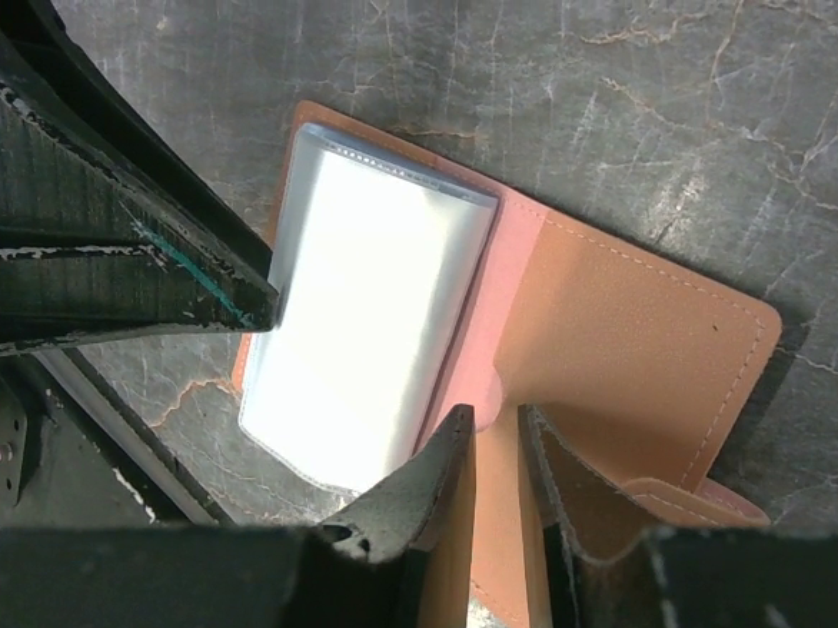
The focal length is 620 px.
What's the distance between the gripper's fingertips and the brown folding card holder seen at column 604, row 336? 0.032 m away.
